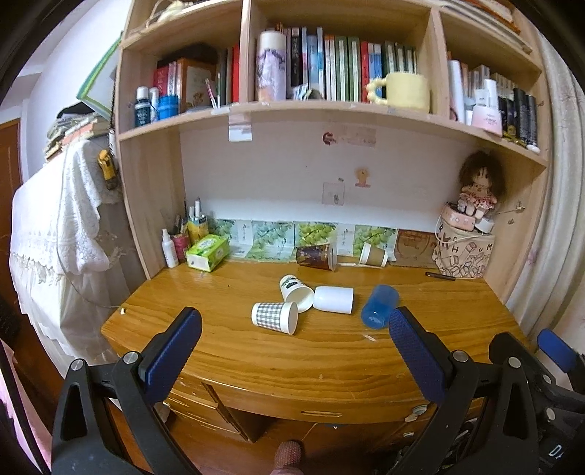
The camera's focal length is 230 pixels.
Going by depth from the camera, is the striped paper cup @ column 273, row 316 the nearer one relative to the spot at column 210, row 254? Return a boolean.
True
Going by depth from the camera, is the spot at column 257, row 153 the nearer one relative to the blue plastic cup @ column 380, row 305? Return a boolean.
False
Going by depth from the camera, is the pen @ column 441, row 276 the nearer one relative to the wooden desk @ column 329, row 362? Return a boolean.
False
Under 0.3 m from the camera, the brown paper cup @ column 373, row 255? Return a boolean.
False
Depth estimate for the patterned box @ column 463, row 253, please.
Around 21.8 in.
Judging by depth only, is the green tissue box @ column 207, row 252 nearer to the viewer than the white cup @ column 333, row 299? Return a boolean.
False
